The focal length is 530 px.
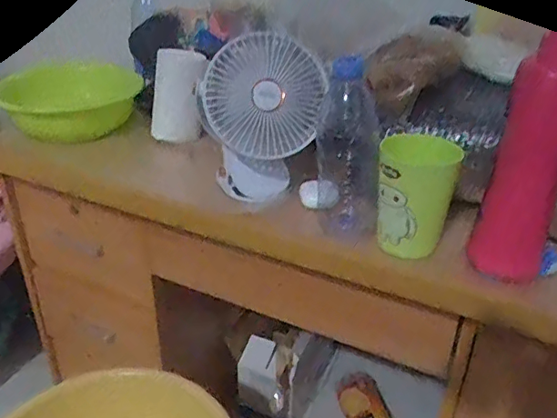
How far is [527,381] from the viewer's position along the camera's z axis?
60.9cm

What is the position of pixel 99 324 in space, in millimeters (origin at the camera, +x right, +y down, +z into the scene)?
(-328, 213, 976)

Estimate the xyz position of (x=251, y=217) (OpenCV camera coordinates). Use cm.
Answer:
(-3.5, 1.1, 69.7)

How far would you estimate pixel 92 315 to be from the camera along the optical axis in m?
0.977

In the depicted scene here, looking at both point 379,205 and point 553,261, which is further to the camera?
point 553,261

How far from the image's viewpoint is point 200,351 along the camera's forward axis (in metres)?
1.198

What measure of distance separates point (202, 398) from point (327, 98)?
0.569 metres

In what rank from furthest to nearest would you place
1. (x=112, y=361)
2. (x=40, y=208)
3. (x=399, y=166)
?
(x=112, y=361) > (x=40, y=208) > (x=399, y=166)

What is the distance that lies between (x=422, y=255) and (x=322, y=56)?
340mm

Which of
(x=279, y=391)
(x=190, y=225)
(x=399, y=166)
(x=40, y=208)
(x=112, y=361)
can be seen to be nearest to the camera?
(x=399, y=166)

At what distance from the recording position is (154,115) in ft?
2.731

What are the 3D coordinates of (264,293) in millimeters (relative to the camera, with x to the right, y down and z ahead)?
(-19, 118, 734)

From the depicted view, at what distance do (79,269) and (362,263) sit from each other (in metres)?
0.556

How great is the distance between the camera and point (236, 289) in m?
0.753

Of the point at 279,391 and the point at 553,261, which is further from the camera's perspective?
the point at 279,391

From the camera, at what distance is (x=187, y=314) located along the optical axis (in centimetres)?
117.4

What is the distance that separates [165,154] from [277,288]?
31.4 centimetres

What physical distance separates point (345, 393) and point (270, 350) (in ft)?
0.859

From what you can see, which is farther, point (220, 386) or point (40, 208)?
point (220, 386)

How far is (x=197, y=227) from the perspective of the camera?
0.739 metres

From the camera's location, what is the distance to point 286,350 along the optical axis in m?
1.172

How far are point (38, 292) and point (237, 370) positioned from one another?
45.2 centimetres

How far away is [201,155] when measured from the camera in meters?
0.824
